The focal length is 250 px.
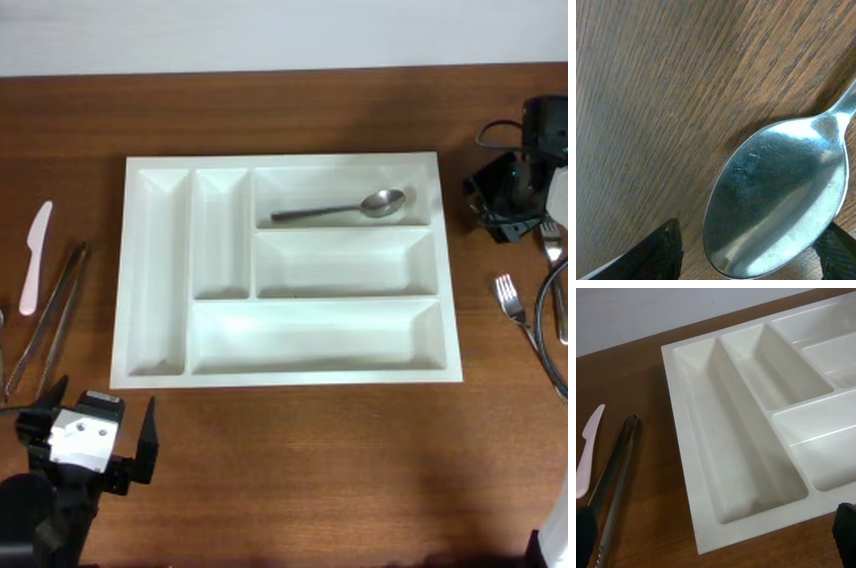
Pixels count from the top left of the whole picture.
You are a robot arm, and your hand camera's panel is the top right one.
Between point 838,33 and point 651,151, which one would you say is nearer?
point 838,33

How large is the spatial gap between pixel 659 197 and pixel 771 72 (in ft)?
0.285

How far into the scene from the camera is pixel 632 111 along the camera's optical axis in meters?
0.124

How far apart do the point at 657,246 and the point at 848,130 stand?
68mm

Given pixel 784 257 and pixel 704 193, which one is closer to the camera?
pixel 784 257

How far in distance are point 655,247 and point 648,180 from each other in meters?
0.065

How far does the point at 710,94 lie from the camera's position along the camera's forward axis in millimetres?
99

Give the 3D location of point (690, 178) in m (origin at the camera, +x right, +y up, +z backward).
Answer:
(-0.011, -0.018, -0.119)

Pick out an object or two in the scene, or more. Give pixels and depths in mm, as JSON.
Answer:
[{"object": "spoon", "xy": [778, 197], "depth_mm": 85}]

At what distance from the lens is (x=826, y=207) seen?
80 mm

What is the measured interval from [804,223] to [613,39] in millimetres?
110

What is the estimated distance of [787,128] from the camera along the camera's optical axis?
8.1 cm

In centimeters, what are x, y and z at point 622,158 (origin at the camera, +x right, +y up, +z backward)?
(-4.9, -1.0, -14.0)

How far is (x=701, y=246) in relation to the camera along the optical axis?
0.130m

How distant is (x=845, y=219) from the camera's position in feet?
0.284

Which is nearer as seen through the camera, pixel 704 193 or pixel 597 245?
pixel 704 193

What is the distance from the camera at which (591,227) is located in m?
0.179

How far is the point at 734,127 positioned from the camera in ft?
0.321
